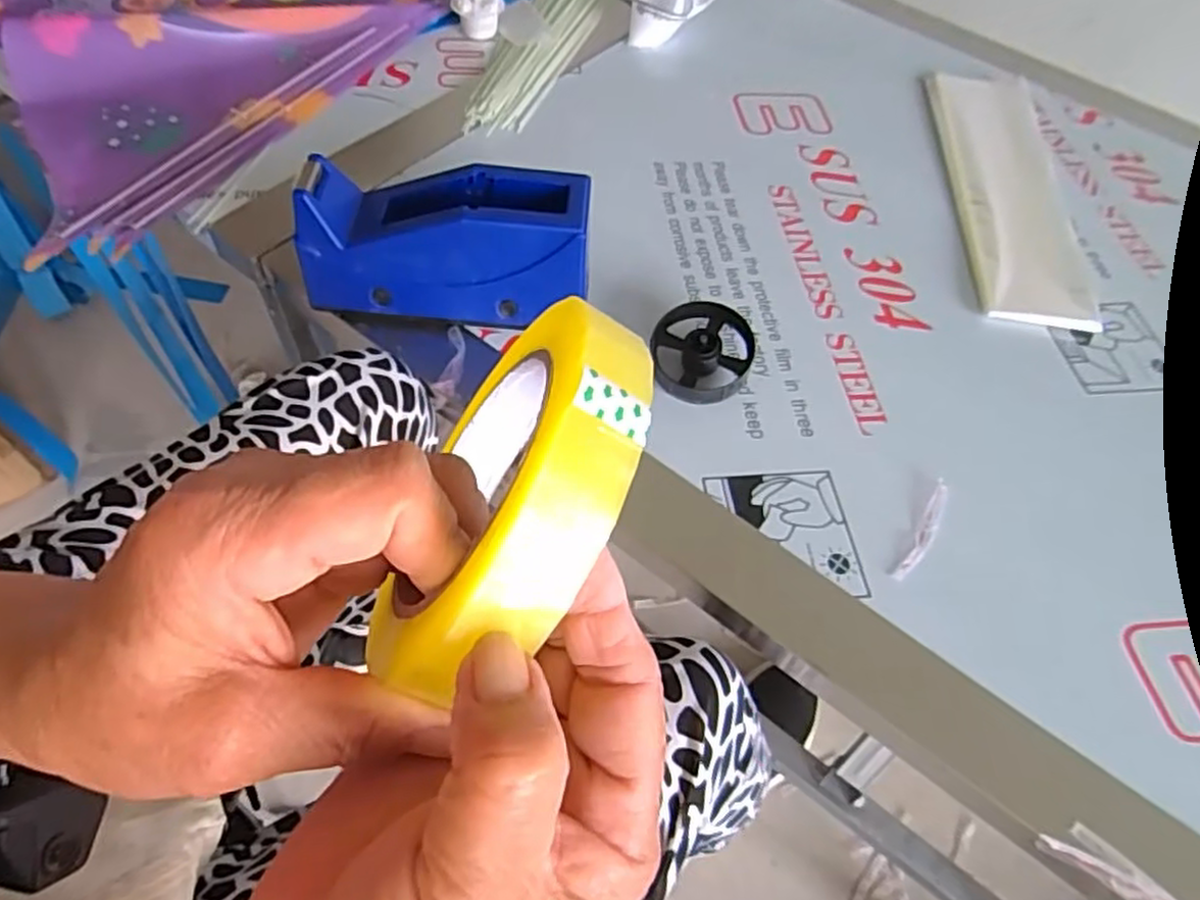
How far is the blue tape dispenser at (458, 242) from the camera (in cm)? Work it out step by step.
Opposite edges: (294, 227), (587, 255)
Actual size ≈ 21.0 cm
Size in the image = √((587 - 294)² + (255 - 227)²) = 294 px
Focal length ≈ 730 px
Distance = focal length · actual size / size in the image = 730 · 21.0 / 294 = 52.1 cm
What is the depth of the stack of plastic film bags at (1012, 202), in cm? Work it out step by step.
Opposite edges: (981, 80), (1045, 326)
Actual size ≈ 24.3 cm
Size in the image = √((1045 - 981)² + (326 - 80)²) = 254 px
Distance = focal length · actual size / size in the image = 730 · 24.3 / 254 = 69.8 cm
